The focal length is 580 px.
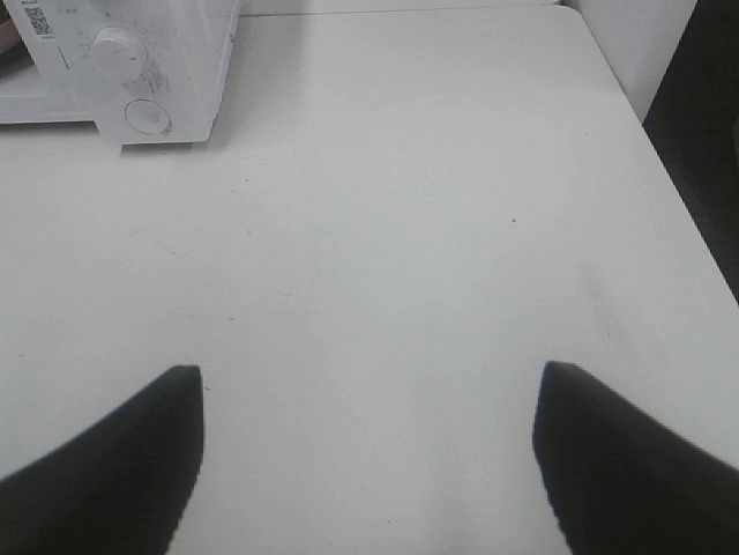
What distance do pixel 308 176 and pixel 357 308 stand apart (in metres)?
0.148

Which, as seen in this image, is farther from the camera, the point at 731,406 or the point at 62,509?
the point at 731,406

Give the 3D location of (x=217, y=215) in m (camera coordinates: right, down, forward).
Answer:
(-0.128, -0.034, 0.486)

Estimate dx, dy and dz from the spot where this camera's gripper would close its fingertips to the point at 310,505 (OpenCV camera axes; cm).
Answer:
(-3.5, 11.5, 22.0)

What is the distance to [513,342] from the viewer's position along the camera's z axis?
0.407m

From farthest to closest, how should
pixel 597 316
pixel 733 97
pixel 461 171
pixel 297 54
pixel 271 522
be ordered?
pixel 733 97 > pixel 297 54 > pixel 461 171 > pixel 597 316 > pixel 271 522

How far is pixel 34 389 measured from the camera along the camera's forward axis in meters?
0.391

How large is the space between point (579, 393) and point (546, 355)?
31.4 centimetres

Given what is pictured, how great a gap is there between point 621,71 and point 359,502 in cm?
49.8

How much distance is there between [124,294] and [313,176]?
18.5 centimetres

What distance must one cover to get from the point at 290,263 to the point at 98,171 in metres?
0.209

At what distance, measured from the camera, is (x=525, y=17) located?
0.679 metres

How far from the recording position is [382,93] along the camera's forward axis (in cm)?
59.1

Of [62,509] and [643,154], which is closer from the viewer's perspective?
[62,509]

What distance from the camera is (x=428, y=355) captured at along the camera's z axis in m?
0.401

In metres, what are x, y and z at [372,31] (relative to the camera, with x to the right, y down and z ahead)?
(0.003, -0.256, 0.662)

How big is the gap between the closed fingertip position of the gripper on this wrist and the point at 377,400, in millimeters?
268

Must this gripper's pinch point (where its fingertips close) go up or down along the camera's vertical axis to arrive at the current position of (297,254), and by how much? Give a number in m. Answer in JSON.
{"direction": "up", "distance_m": 0.032}

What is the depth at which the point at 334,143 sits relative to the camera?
0.542m

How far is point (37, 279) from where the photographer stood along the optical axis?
448 mm

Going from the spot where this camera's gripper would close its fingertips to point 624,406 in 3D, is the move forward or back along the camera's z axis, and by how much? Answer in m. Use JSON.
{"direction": "back", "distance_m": 0.022}

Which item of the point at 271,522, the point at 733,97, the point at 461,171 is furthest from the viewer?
the point at 733,97

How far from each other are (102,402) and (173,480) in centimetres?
32.0

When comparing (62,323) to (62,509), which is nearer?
(62,509)

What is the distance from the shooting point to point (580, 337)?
0.410m

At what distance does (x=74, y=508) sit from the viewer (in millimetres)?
69

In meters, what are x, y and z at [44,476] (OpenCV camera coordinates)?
(-0.042, 0.029, 0.076)
